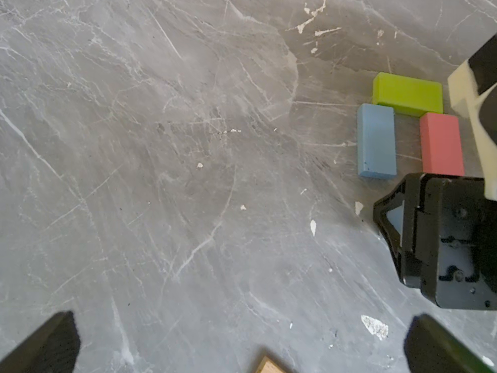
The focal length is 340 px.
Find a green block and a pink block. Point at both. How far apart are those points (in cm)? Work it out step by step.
Green block: pixel (412, 96), depth ≈ 31.3 cm
Pink block: pixel (443, 161), depth ≈ 29.2 cm
Gap in the image plane ≈ 5.7 cm
Depth gap = 31.3 − 29.2 = 2.1 cm
Straight-line distance = √(gap in the image plane² + depth gap²) = √(5.7² + 2.1²) = 6.1 cm
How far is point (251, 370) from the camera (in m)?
0.246
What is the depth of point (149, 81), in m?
0.317
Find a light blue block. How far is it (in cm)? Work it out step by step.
Location: (376, 117)
Edge pixels: (376, 104), (376, 178)
Apparent span = 178 − 104 = 74 px
True span ≈ 6.3 cm
Distance = focal length × true span ÷ apparent span = 340 × 6.3 ÷ 74 = 28.9 cm
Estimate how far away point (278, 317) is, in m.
0.259
